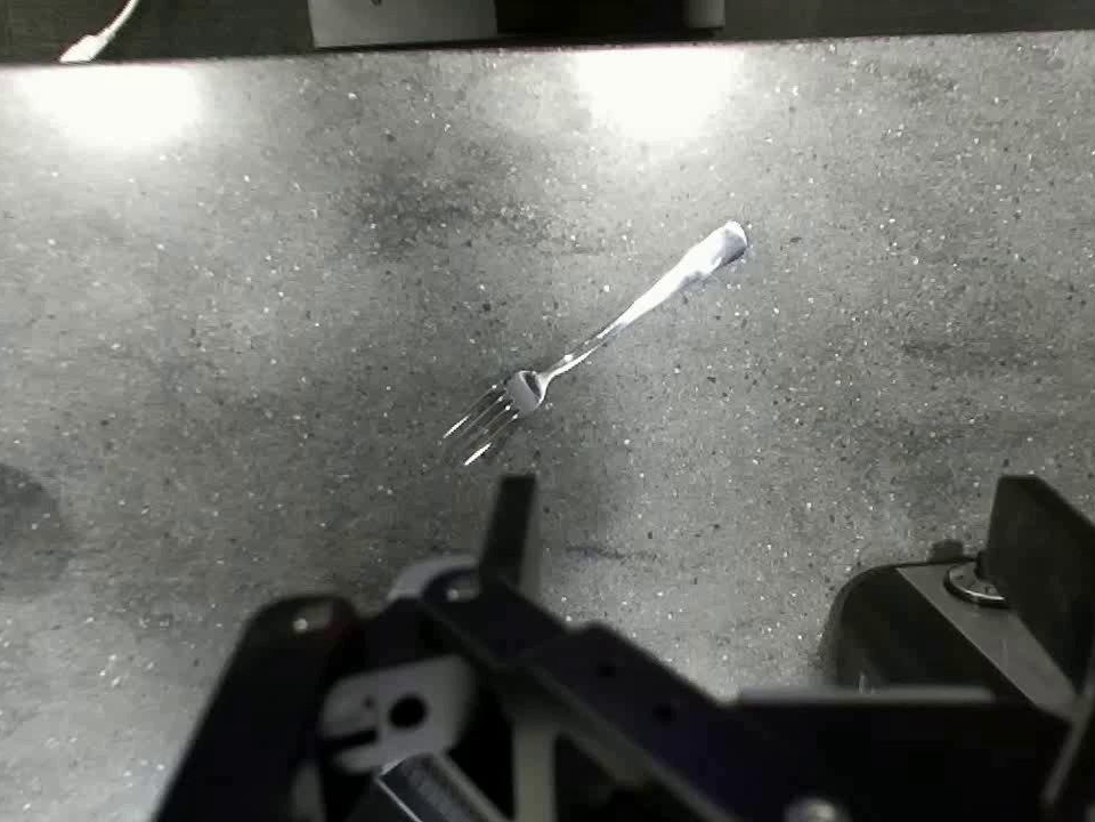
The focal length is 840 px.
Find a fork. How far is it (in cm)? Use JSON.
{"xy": [513, 397], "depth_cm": 45.8}
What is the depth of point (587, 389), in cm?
46.2
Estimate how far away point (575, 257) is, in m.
0.443
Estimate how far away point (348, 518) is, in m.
0.465
